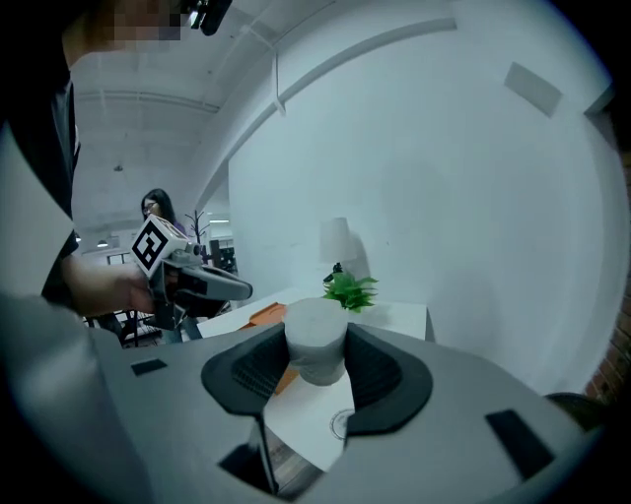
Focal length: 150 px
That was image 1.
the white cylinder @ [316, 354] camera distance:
84 mm
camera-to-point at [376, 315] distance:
521 mm
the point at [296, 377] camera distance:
293 mm
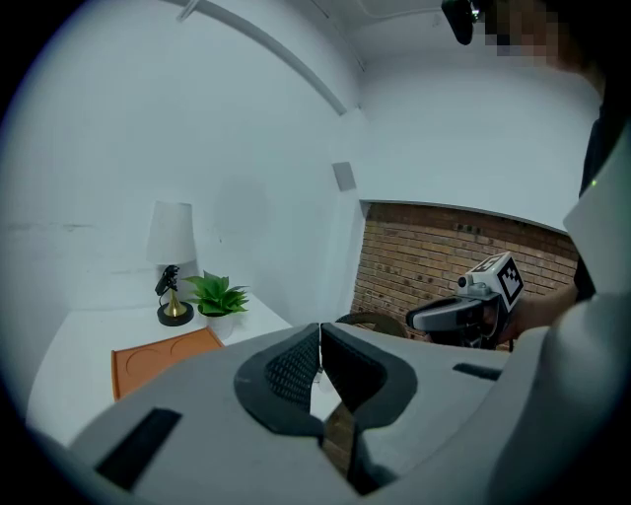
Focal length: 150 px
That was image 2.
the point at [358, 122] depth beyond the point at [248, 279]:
257 mm
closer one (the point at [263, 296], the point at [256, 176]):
the point at [256, 176]
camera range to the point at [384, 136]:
962 mm
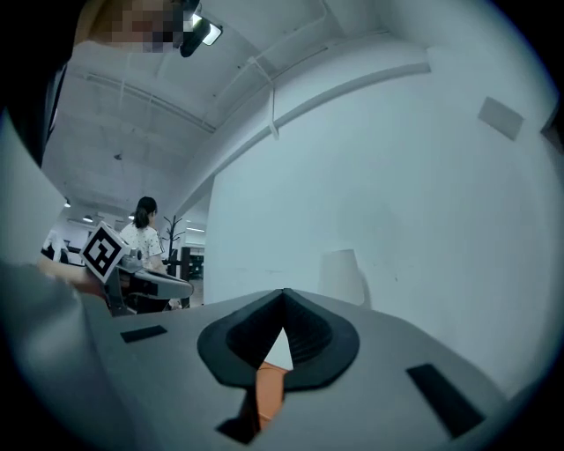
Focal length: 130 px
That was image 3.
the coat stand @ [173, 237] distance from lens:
1769 mm
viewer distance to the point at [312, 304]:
88 mm
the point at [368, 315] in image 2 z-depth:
956 mm
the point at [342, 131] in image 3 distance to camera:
616 mm
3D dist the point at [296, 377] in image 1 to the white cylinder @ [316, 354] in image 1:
324 mm
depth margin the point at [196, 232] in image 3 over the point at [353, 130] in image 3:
3566 mm
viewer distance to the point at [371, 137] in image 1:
560 mm
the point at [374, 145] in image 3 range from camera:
503 mm
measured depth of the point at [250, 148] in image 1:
1178 mm
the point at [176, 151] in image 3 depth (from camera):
2653 mm
